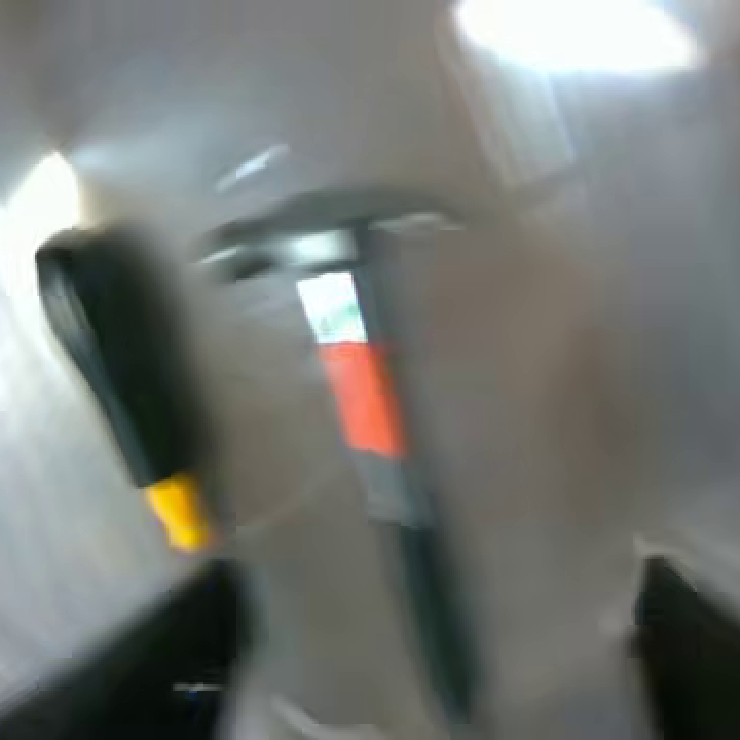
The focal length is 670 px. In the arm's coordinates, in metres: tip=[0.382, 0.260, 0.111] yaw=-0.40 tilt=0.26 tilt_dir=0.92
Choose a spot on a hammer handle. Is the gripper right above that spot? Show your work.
Hammer handle: pixel (383, 463)
Where the gripper would land: (403, 408)
Offset right in the image ≈ -0.006 m
Offset up in the image ≈ -0.019 m
Image right, in the arm's axes = (cos(yaw), sin(yaw)) = (cos(-0.40), sin(-0.40)) = (0.921, -0.389)
Image up, in the arm's axes = (-sin(yaw), cos(yaw)) = (0.389, 0.921)
Move = offset right * image right + offset up * image up = -0.006 * (0.921, -0.389) + (-0.019) * (0.389, 0.921) = (-0.013, -0.015) m
Target = tip + move = (0.382, 0.260) + (-0.013, -0.015) = (0.369, 0.245) m
Length of the move = sqrt((-0.013)^2 + (-0.015)^2) = 0.01985 m
Lined up (within 0.02 m)? 0.01985 < 0.02, so yes
